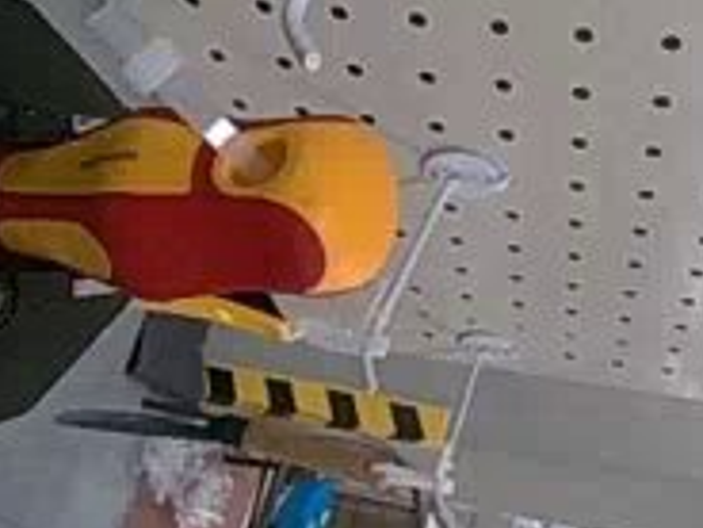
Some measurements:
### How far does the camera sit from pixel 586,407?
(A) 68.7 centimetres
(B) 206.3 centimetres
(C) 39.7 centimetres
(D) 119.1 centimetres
(B)

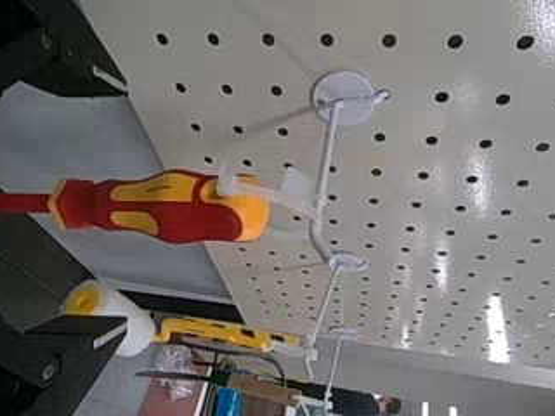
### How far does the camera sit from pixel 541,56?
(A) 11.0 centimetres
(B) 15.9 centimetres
(B)

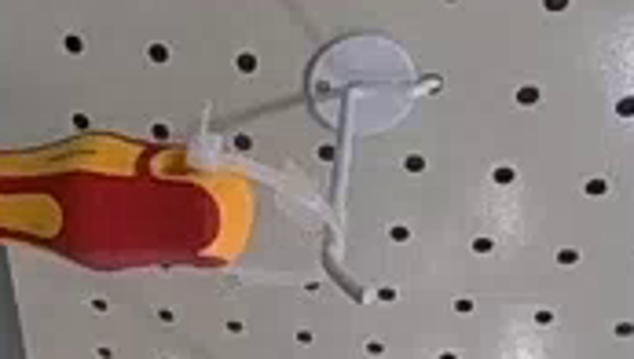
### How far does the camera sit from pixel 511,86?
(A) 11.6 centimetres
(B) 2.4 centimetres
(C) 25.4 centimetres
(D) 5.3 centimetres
(C)

